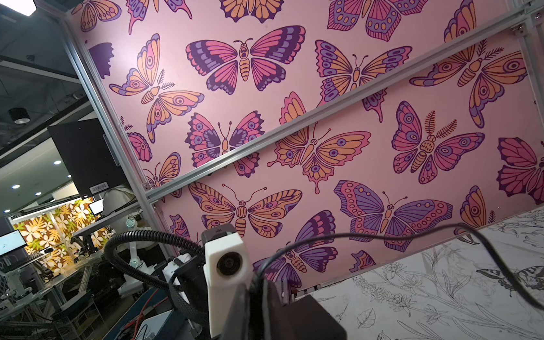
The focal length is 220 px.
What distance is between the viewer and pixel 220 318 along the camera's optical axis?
18.2 centimetres

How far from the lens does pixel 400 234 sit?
2.040 feet

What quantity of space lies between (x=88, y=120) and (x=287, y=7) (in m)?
0.699

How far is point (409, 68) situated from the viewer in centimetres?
54.3

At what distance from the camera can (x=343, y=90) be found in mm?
579

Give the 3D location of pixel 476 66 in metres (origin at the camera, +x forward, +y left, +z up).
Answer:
(0.559, -0.478, 0.229)

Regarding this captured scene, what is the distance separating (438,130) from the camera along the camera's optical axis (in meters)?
0.581

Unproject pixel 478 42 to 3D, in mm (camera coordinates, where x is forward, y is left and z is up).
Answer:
(552, -476, 277)

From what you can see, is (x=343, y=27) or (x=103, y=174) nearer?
(x=343, y=27)

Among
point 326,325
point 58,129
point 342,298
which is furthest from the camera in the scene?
point 58,129

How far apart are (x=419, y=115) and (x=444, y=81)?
0.088m

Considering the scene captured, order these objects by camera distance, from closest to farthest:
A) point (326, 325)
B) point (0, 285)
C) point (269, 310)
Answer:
point (269, 310) < point (326, 325) < point (0, 285)

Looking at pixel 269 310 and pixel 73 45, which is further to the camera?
pixel 73 45

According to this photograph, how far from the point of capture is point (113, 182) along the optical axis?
0.712 m

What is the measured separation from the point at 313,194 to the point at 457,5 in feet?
1.733

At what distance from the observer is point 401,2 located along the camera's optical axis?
54.8 cm

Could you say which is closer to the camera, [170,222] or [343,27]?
[343,27]

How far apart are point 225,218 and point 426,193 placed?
547 mm

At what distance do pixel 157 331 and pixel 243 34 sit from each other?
785mm

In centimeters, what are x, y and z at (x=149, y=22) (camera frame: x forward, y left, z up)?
(58.5, 34.3, 38.4)

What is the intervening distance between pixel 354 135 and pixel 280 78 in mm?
239

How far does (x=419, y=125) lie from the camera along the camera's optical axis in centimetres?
58.1

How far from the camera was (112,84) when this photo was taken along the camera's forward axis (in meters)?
0.609
